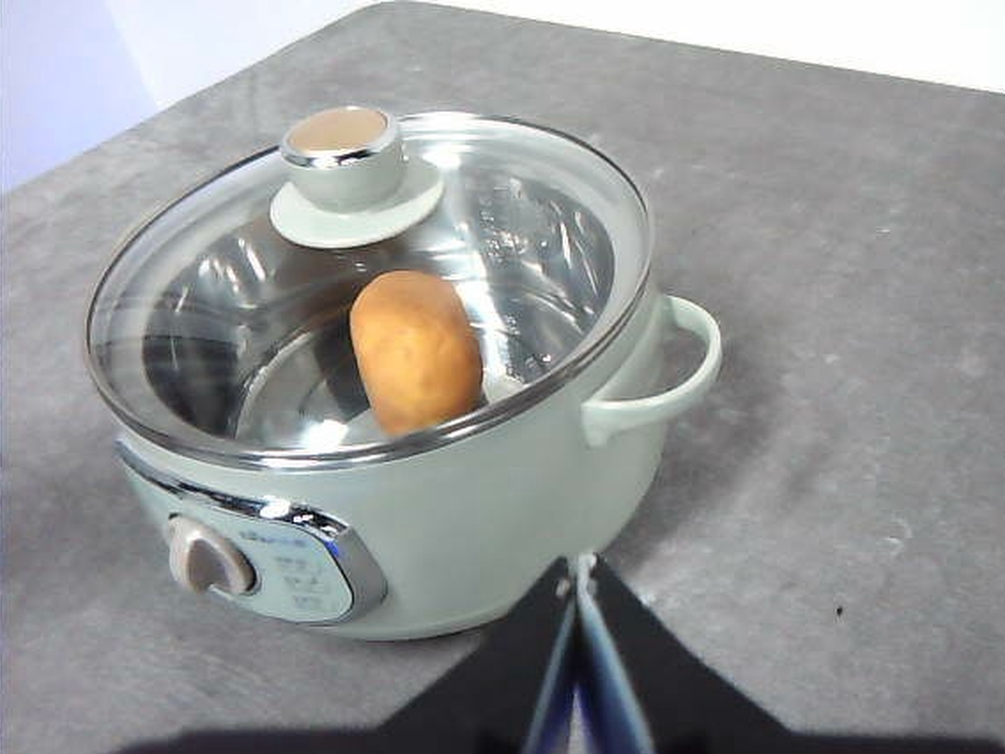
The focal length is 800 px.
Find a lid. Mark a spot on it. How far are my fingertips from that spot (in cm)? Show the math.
Where the fingertips would meet: at (577, 576), depth ~ 13.4 cm
Lid: at (220, 346), depth ~ 38.0 cm
Forward = object depth - fingertip depth = 38.0 - 13.4 = 24.6 cm
Right of the fingertips ~ -17.0 cm
Down from the fingertips ~ -6.2 cm
Distance = sqrt(forward**2 + right**2 + down**2) = sqrt(24.6**2 + (-17.0)**2 + (-6.2)**2) = 30.5 cm
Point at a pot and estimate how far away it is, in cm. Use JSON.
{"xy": [314, 521], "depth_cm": 27.8}
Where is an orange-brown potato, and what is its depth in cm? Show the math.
Position in the image: (413, 337)
Edge pixels: (359, 366), (470, 329)
Apparent size = sqrt((470 - 359)**2 + (366 - 329)**2) = 117 px
Actual size ~ 5.2 cm
Distance from the camera = focal length * actual size / apparent size = 800 * 5.2 / 117 = 35.6 cm
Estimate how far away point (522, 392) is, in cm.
27.9
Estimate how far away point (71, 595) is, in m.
0.403
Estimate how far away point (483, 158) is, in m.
0.396
